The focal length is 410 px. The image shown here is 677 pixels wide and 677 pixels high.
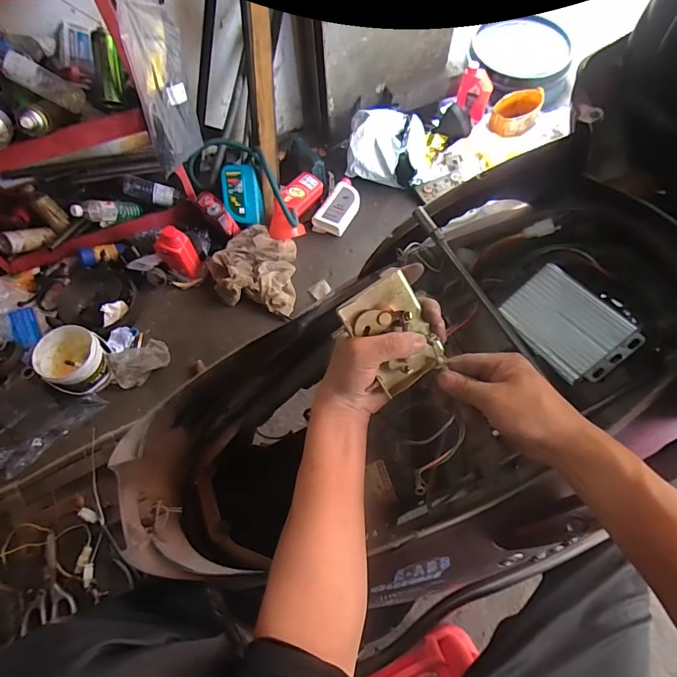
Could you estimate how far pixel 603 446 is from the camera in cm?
30.1

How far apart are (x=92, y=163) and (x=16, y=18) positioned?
37.8cm

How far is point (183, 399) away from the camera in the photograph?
48.8cm

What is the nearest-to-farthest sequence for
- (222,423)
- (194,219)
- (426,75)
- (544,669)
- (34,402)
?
1. (544,669)
2. (222,423)
3. (34,402)
4. (194,219)
5. (426,75)

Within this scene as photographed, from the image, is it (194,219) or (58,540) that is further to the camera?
(194,219)

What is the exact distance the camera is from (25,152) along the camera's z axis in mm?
1066

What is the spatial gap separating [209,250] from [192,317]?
0.234 metres

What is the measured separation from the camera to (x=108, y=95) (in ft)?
3.556

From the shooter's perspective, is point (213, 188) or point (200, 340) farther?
point (213, 188)

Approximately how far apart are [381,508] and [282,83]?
59.13 inches

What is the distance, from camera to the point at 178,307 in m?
1.297

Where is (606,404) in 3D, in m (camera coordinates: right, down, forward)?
(0.278, 0.070, 0.420)

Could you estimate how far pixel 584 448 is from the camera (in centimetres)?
30.5

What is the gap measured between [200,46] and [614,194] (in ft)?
4.413

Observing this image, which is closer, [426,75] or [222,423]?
[222,423]

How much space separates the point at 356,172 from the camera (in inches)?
60.46

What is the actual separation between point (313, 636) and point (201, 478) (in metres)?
0.320

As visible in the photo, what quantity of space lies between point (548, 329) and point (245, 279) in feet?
3.255

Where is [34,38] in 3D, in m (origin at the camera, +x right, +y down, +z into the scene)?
(-0.805, -0.791, 1.111)

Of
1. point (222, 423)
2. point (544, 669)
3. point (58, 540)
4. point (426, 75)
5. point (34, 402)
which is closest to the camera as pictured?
point (544, 669)

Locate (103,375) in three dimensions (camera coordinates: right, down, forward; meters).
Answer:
(-0.667, 0.109, 1.143)

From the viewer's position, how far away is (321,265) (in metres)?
1.395

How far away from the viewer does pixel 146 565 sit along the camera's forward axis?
0.389 meters
